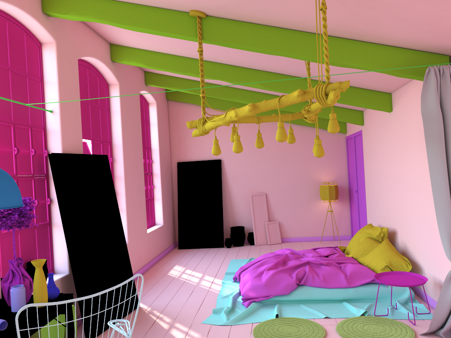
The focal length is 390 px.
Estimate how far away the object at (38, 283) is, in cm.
327.1
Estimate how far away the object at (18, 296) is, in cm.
321.8
